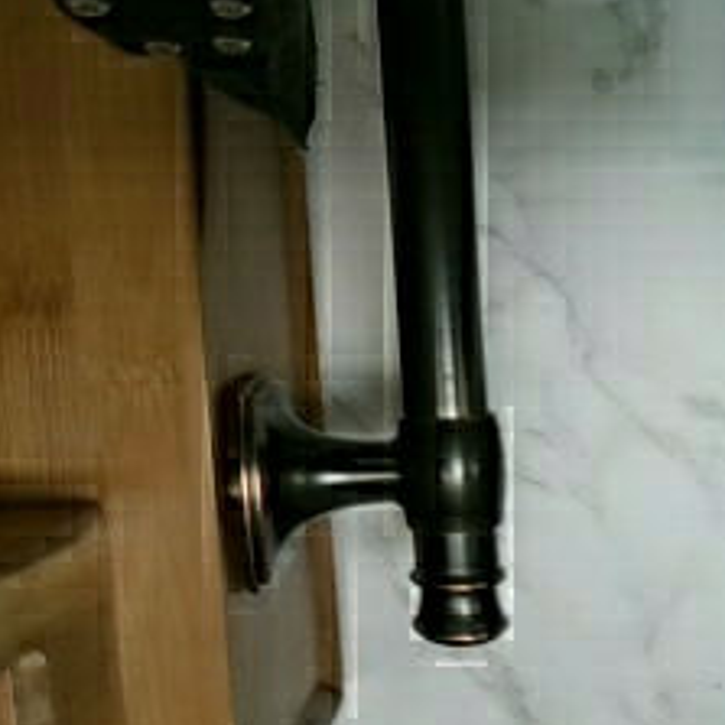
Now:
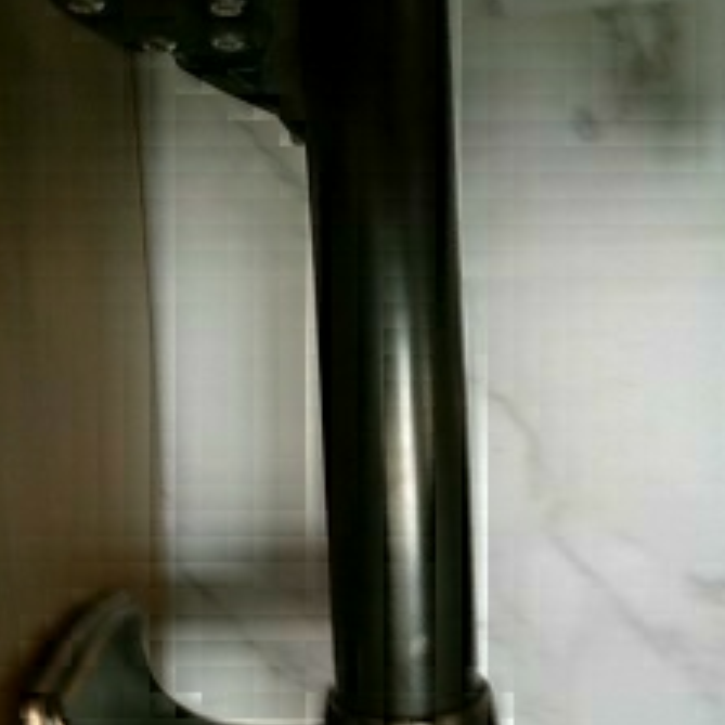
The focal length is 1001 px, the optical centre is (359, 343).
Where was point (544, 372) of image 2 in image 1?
[577, 257]
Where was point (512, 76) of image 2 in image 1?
[549, 52]
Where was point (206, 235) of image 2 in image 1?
[341, 172]
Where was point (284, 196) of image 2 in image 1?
hidden
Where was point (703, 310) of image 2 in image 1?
[689, 209]
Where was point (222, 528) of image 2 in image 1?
[356, 372]
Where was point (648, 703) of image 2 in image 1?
[657, 489]
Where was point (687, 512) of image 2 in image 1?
[681, 352]
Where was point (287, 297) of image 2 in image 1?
hidden
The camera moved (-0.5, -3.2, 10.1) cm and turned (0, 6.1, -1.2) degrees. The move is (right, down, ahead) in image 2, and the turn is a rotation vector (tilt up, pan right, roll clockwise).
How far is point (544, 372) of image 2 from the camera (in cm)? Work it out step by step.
In image 1: (577, 257)
Lens distortion: small
Corrected for the turn = (577, 257) rotated by (0, -6.1, 1.2) degrees = (469, 262)
Shift in y = 262 − 372 = -110 px
Pixels from centre = 262 − 343 = -81 px
Depth = (focal length × move down − pixels from centre × move ahead) ÷ shift = (1001 × (-3.2) − (-81) × 10.1) ÷ (-110) = (-3203.2 − (-818.1)) ÷ (-110) = -2385.1 ÷ (-110) = 21.7 cm
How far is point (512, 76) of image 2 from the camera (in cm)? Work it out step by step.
In image 1: (549, 52)
Lens distortion: small
Corrected for the turn = (549, 52) rotated by (0, -6.1, 1.2) degrees = (446, 59)
Shift in x = 446 − 512 = -66 px
Pixels from centre = 446 − 359 = 87 px
Depth = (focal length × move right − pixels from centre × move ahead) ÷ shift = (1001 × (-0.5) − 87 × 10.1) ÷ (-66) = (-500.5 − 878.7) ÷ (-66) = -1379.2 ÷ (-66) = 20.9 cm
